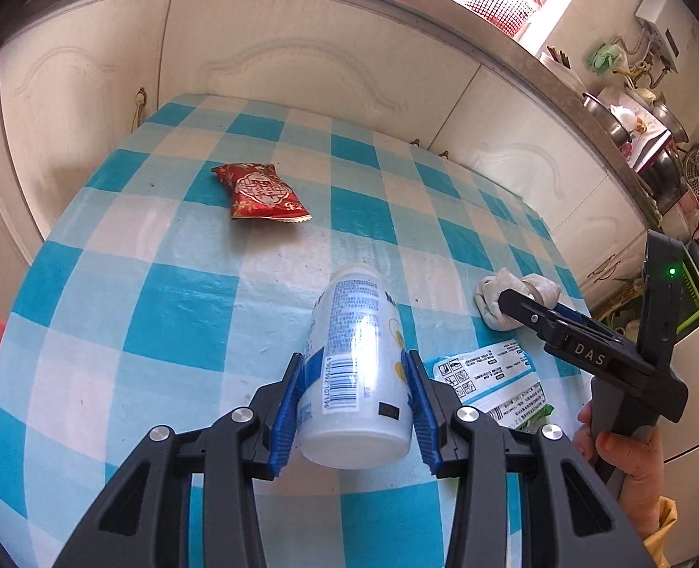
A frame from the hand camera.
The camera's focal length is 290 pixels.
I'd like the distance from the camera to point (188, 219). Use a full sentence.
The z-distance from the camera to point (188, 219) is 16.8 centimetres.
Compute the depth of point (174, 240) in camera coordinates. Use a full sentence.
The z-distance from the camera to point (174, 240) is 15.5 centimetres.
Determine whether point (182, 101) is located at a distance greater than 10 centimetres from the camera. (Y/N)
Y
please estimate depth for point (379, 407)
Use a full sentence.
Point (379, 407) has a depth from the camera of 8.2 centimetres.
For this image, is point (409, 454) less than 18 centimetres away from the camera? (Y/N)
Y
